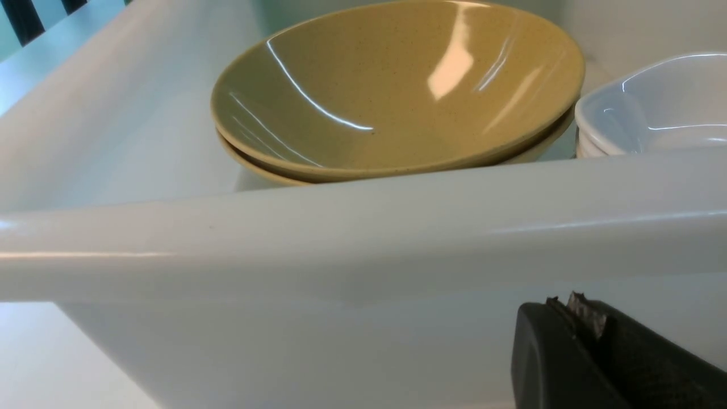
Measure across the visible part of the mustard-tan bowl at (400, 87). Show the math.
Actual size ≈ 20.4 cm
Edge pixels: (211, 107), (584, 68)
Size in pixels = √((584 − 211)² + (107 − 68)²) = 375 px
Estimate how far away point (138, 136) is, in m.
0.262
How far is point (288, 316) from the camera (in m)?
0.169
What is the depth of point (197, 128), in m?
0.340
